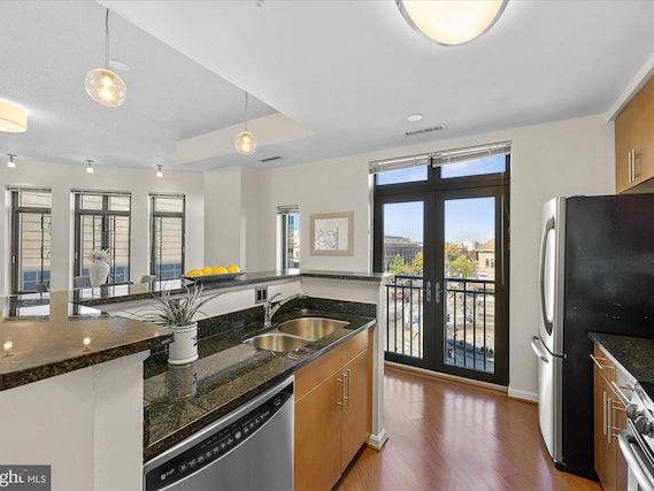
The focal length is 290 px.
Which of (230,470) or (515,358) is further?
(515,358)

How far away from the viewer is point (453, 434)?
2250 millimetres

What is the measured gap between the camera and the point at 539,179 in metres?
2.71

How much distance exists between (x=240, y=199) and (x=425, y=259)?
281cm

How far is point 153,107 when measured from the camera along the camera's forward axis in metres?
3.05

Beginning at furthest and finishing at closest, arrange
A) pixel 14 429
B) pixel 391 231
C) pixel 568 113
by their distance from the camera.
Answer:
1. pixel 391 231
2. pixel 568 113
3. pixel 14 429

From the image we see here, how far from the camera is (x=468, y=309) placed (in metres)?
3.17

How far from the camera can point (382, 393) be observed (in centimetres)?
215

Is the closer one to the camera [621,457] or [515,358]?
[621,457]

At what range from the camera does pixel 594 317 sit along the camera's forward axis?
5.84ft

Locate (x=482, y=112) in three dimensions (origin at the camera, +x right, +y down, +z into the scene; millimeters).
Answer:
(1353, -1158, 2485)

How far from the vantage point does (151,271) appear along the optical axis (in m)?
5.70

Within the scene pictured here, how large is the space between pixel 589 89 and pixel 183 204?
611 centimetres

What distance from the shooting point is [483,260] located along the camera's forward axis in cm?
308

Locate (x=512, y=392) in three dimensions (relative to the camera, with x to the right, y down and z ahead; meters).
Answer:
(1.81, 1.43, 2.77)

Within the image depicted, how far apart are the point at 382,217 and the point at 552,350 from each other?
7.33 ft

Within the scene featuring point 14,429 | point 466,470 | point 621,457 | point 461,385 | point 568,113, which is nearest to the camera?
point 14,429

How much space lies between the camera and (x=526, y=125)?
2.75 meters

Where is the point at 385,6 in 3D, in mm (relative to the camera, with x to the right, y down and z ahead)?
(288, -1164, 1413)

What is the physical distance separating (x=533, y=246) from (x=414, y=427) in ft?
6.50

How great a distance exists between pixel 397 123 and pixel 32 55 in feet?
9.42

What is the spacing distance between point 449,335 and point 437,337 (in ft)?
0.47

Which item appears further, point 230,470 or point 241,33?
point 241,33
